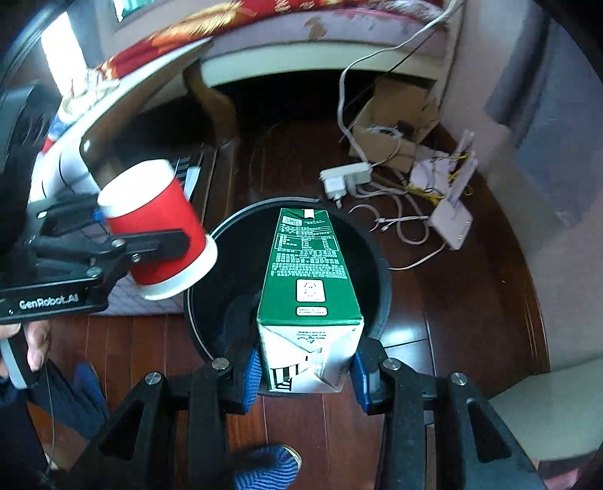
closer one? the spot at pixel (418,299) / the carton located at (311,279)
the carton located at (311,279)
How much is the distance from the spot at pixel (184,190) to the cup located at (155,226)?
53.0 cm
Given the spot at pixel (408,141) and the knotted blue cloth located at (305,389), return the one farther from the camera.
no knotted blue cloth visible
